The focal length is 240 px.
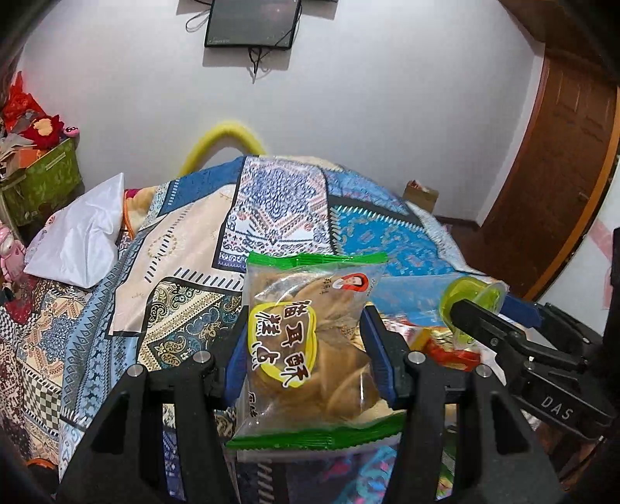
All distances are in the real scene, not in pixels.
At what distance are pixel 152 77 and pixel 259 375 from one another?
4.399 ft

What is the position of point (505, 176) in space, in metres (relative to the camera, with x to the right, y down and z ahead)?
(1.661, -0.630, 1.462)

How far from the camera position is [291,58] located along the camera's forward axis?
858 millimetres

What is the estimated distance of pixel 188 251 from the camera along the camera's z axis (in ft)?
0.978

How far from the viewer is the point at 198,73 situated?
0.805 meters

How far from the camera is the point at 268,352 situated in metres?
0.089

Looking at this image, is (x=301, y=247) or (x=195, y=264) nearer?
(x=195, y=264)

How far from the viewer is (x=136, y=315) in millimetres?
217

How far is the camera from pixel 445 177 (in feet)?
4.887

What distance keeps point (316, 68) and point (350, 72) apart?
180mm

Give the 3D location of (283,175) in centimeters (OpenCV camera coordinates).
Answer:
(-5.2, -14.1, 43.4)

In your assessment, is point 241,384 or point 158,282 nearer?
point 241,384

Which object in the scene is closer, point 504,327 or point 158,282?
point 504,327

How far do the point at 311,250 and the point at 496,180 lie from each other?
2.122m

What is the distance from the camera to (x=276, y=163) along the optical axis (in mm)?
475

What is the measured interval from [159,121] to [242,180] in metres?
0.967

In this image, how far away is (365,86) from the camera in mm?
1007

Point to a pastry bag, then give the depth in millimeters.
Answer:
[310, 349], 93 millimeters
